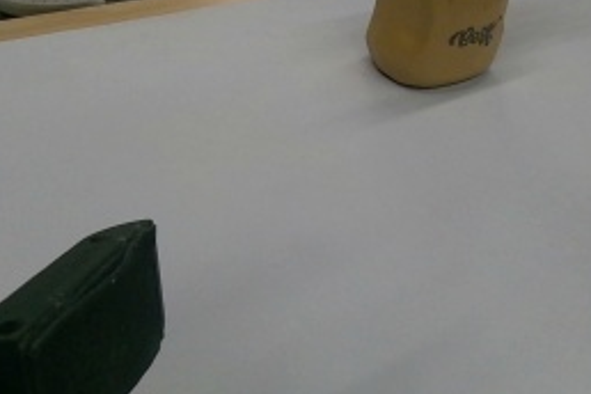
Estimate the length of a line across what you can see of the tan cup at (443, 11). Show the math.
Actual size: about 7.6 cm
Opposite edges: (374, 11), (505, 11)
Size in the image = 505 - 374 = 131 px
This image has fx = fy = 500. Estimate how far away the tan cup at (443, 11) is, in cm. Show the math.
Distance = focal length * actual size / size in the image = 500 * 7.6 / 131 = 29.0 cm
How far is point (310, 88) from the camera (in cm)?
30.4
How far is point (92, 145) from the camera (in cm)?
25.3
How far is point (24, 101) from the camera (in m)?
0.28
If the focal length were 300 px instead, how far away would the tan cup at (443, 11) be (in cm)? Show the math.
Distance = focal length * actual size / size in the image = 300 * 7.6 / 131 = 17.4 cm
